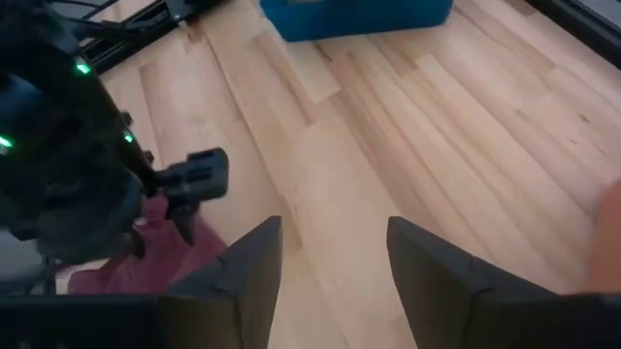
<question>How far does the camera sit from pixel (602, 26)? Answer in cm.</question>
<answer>34.1 cm</answer>
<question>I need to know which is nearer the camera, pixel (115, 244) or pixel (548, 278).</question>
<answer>Pixel (115, 244)</answer>
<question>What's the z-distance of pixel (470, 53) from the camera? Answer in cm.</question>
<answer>38.6 cm</answer>
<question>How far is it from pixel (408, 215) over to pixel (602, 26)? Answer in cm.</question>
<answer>29.8 cm</answer>
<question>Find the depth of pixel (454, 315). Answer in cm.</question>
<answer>6.8 cm</answer>
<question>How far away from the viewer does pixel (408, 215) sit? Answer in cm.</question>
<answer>33.0 cm</answer>
